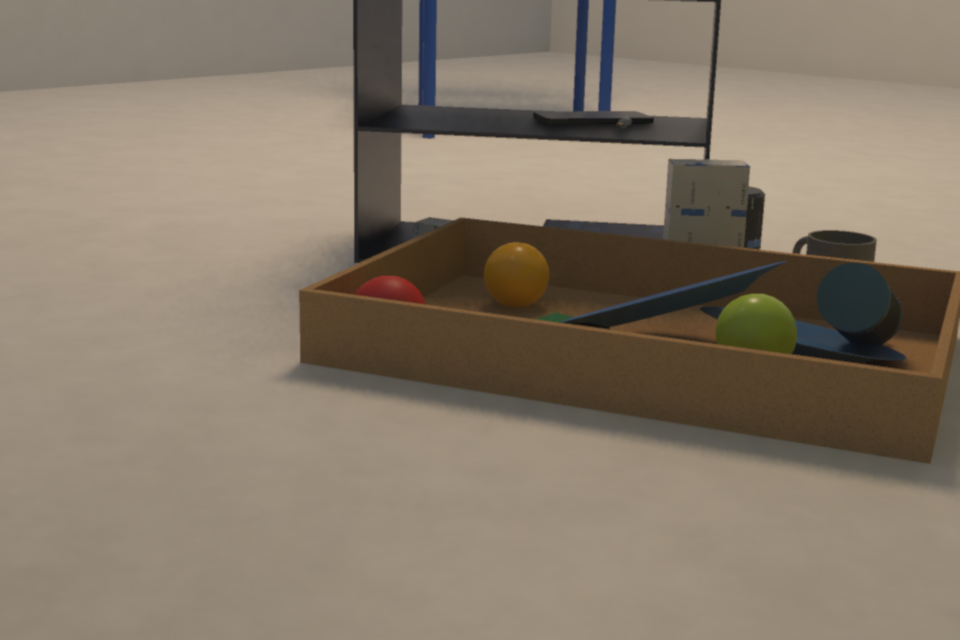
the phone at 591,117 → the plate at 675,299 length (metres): 0.6
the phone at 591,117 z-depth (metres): 1.7
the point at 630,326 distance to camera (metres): 1.4
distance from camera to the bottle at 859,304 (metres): 1.2
